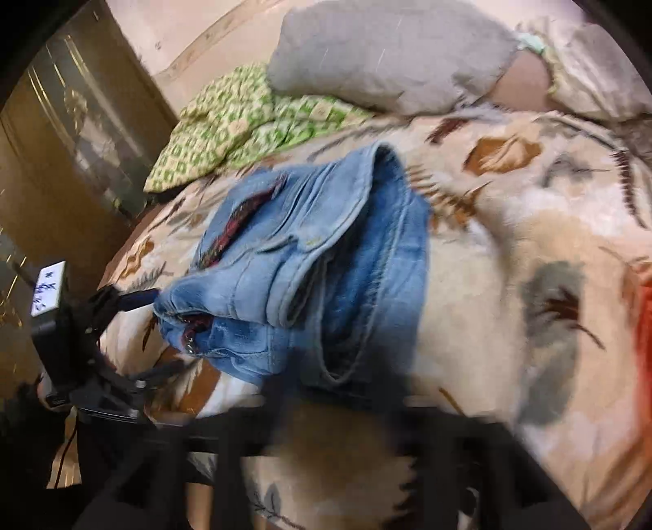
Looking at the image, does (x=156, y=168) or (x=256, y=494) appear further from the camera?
(x=156, y=168)

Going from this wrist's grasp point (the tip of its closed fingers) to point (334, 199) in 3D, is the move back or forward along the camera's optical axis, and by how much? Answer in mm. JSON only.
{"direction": "forward", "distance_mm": 26}

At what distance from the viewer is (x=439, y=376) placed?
135 millimetres

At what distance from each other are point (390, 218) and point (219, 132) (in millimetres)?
537

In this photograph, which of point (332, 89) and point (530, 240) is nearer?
point (530, 240)

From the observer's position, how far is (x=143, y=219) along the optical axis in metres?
0.63

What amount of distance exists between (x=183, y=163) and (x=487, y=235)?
724 mm

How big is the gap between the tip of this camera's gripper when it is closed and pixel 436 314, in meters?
0.08

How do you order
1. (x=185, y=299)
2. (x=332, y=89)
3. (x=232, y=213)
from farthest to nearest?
(x=332, y=89), (x=232, y=213), (x=185, y=299)

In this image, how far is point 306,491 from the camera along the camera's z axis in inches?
4.79

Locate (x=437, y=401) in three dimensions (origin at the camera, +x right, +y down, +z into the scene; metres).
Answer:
(0.063, 0.067, 0.127)

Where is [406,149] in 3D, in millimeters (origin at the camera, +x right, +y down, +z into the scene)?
(110, -200, 312)

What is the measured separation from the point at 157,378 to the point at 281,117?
58.4 centimetres

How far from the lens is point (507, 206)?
13.5 cm

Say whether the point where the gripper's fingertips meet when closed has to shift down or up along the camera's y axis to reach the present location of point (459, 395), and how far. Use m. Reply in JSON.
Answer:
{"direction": "down", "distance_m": 0.027}

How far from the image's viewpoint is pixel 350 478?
118mm

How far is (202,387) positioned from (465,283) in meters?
0.24

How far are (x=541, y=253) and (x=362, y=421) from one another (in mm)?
152

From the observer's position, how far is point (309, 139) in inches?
18.48

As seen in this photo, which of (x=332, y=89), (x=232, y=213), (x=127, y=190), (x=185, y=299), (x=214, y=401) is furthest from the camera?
(x=127, y=190)

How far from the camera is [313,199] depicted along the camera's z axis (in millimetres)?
171

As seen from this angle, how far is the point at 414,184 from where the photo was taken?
259mm

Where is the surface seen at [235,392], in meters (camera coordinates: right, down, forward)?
(-0.076, 0.085, 0.179)

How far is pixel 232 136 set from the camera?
475mm

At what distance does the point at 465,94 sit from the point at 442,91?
0.06m

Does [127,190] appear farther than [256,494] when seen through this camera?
Yes

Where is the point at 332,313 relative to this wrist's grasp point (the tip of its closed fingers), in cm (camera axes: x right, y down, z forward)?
(0.0, -2.0, 3.0)
